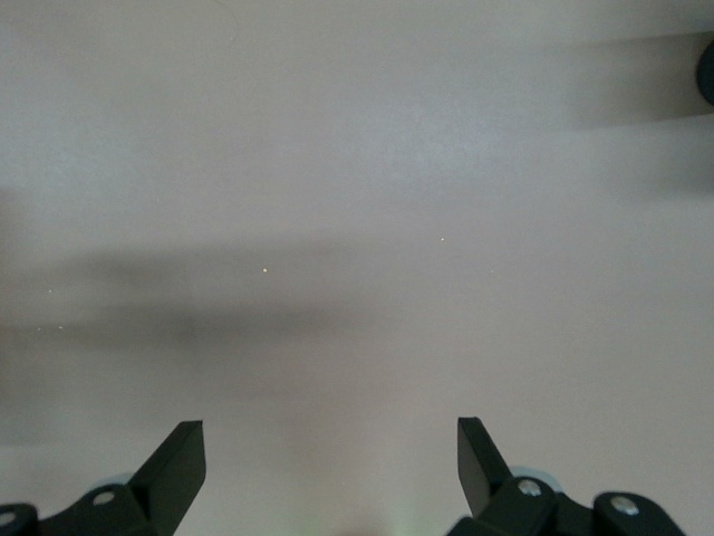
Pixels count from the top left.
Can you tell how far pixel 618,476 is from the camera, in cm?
Roughly 63.5 cm from the viewpoint.
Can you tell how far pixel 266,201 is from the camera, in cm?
Roughly 57.6 cm from the viewpoint.
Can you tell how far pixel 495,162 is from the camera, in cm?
Roughly 55.8 cm from the viewpoint.
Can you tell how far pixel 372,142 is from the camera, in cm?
Roughly 55.8 cm from the viewpoint.
